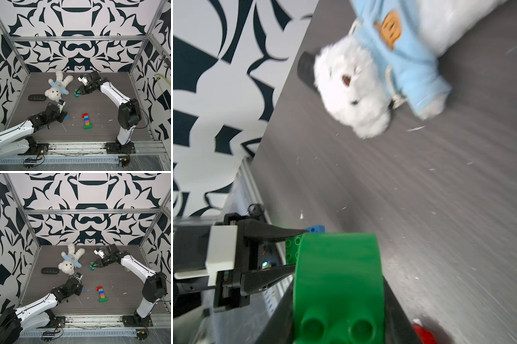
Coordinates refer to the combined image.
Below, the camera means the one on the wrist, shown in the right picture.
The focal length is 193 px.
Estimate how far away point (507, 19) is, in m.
0.22
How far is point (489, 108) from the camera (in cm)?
22.0
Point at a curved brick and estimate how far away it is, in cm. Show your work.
Pixel: (339, 267)
Edges: (293, 288), (383, 288)
Size in the image = 383 - 293 = 90 px
Actual size: about 3.2 cm
Depth = focal length * actual size / size in the image = 193 * 3.2 / 90 = 6.9 cm
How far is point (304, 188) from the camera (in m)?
0.45
